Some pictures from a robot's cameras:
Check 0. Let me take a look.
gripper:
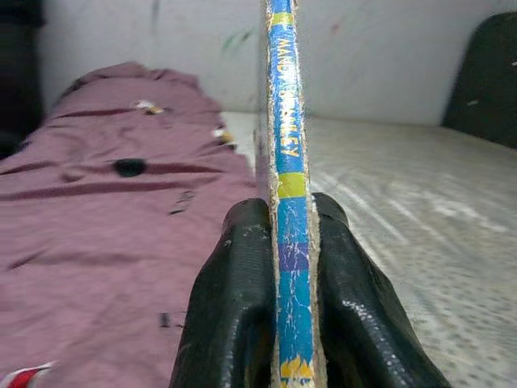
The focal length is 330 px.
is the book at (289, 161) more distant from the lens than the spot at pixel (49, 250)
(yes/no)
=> No.
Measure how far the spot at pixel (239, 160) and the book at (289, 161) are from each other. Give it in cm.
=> 59.5
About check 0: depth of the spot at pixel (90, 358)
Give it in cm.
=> 23.5
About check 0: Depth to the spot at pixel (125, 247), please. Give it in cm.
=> 37.6
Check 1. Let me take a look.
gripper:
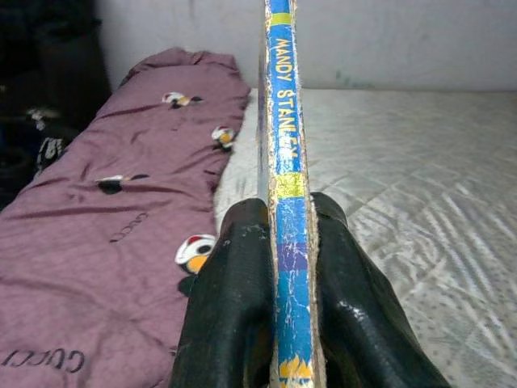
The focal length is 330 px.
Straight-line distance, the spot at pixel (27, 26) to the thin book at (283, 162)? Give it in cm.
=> 116.5
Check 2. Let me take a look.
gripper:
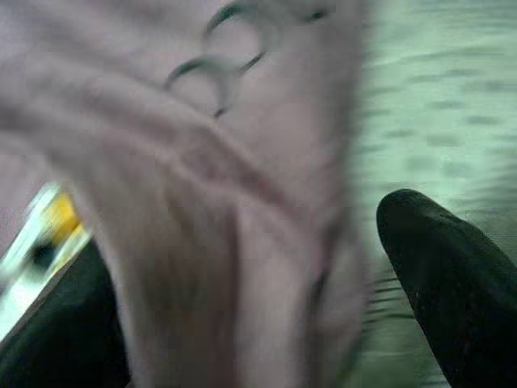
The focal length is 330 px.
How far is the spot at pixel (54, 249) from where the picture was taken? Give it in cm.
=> 14.4
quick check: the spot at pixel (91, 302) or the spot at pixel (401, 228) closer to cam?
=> spot at pixel (91, 302)
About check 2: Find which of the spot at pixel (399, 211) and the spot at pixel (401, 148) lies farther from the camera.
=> spot at pixel (401, 148)
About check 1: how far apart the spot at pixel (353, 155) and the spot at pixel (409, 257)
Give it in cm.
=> 36.5
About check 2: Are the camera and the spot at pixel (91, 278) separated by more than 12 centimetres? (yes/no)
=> No.
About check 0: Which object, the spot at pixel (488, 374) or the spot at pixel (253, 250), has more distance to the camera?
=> spot at pixel (488, 374)
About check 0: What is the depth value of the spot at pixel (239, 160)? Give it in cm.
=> 66.2
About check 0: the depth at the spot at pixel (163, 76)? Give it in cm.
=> 121.3
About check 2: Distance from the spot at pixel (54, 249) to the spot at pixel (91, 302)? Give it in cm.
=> 10.3
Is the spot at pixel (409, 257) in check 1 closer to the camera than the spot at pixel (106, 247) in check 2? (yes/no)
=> No.
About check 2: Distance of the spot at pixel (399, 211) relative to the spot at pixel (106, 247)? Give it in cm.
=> 7.5
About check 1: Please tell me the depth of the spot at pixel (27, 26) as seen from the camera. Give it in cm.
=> 92.5
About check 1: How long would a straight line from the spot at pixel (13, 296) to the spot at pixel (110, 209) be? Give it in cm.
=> 22.1
